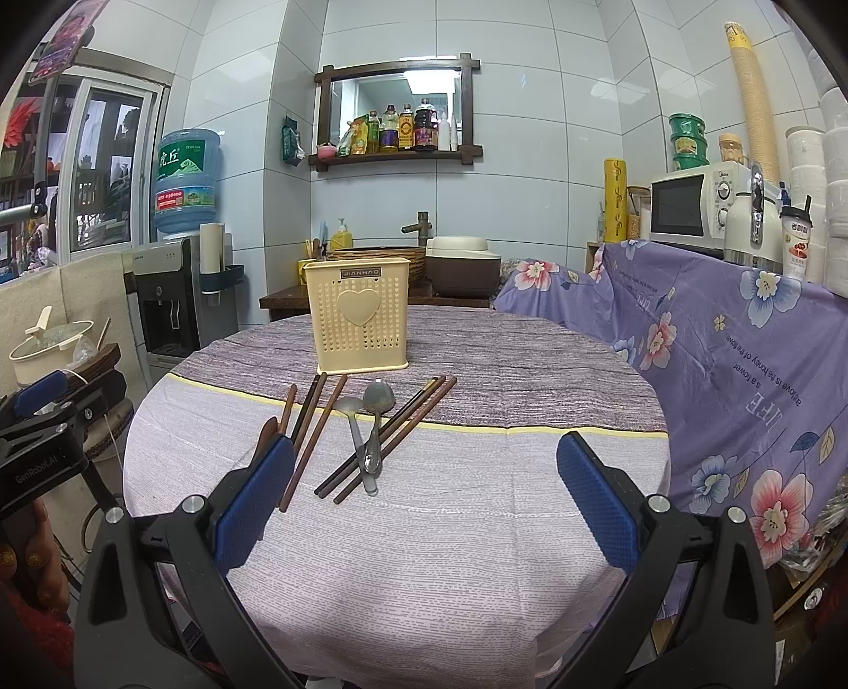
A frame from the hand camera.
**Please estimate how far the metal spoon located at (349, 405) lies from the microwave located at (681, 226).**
103.6 cm

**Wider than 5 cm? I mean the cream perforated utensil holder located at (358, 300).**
yes

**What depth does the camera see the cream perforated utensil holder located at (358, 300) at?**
42.4 cm

